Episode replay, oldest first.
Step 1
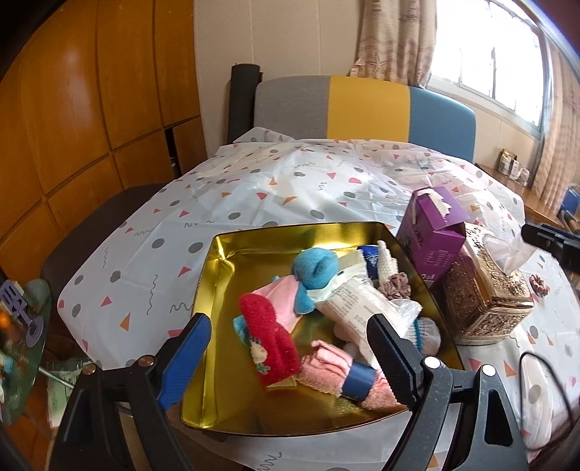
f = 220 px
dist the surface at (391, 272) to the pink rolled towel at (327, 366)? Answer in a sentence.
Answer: The straight-line distance between the surface at (391, 272) and the pink rolled towel at (327, 366) is 143 millimeters.
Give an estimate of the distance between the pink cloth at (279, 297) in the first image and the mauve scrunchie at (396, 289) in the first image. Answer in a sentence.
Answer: The distance of the pink cloth at (279, 297) in the first image from the mauve scrunchie at (396, 289) in the first image is about 138 millimeters.
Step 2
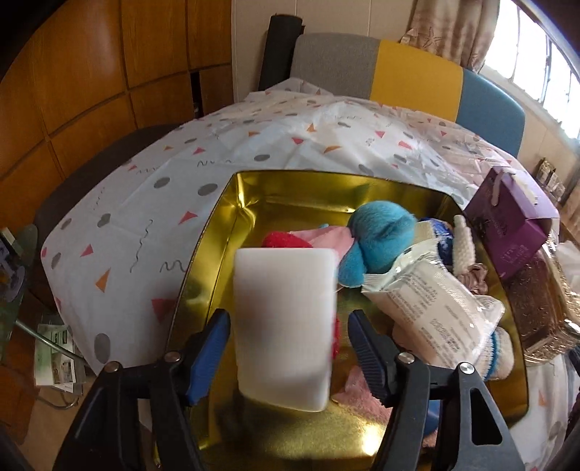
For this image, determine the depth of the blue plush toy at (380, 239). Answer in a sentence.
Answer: The blue plush toy at (380, 239) appears at a camera distance of 153 millimeters.
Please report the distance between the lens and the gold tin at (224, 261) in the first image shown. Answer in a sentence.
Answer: The z-distance from the camera to the gold tin at (224, 261) in the first image shown is 357 millimeters.
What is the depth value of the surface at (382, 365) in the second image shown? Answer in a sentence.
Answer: The camera is separated from the surface at (382, 365) in the second image shown by 70 millimeters.
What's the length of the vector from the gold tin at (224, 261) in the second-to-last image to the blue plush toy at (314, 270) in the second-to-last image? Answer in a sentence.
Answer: In the real scene, the gold tin at (224, 261) in the second-to-last image and the blue plush toy at (314, 270) in the second-to-last image are separated by 172 millimeters, point to point.
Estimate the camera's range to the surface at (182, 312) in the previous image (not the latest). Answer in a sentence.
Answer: The depth of the surface at (182, 312) in the previous image (not the latest) is 285 millimeters.
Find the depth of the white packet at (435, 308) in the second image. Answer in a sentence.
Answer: The distance from the camera to the white packet at (435, 308) in the second image is 122 millimeters.
